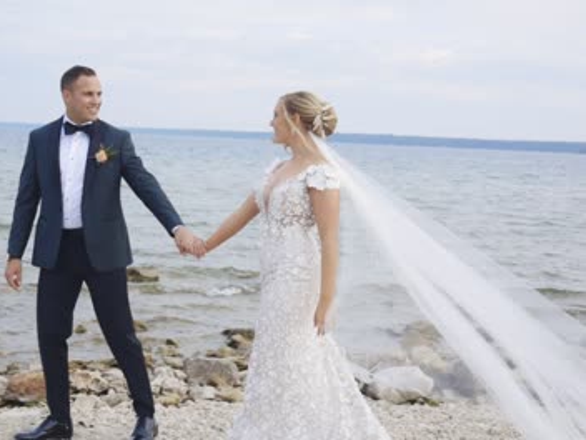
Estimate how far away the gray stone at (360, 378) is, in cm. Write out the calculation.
Opposite edges: (350, 361), (364, 390)
Physical size ≈ 24.7 cm
Size in pixels = √((364 − 350)² + (390 − 361)²) = 32 px
Focal length ≈ 940 px
Depth = focal length × physical size ÷ size in pixels = 940 × 24.7 ÷ 32 = 725.6 cm
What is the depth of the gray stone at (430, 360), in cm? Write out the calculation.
Opposite edges: (411, 347), (447, 372)
Physical size ≈ 36.9 cm
Size in pixels = √((447 − 411)² + (372 − 347)²) = 44 px
Depth = focal length × physical size ÷ size in pixels = 940 × 36.9 ÷ 44 = 788.3 cm
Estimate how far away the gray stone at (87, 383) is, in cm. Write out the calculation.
Opposite edges: (70, 380), (109, 384)
Physical size ≈ 34.5 cm
Size in pixels = √((109 − 70)² + (384 − 380)²) = 39 px
Depth = focal length × physical size ÷ size in pixels = 940 × 34.5 ÷ 39 = 831.5 cm
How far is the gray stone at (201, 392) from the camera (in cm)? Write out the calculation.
Opposite edges: (188, 392), (217, 391)
Physical size ≈ 26.4 cm
Size in pixels = √((217 − 188)² + (392 − 391)²) = 29 px
Depth = focal length × physical size ÷ size in pixels = 940 × 26.4 ÷ 29 = 855.7 cm
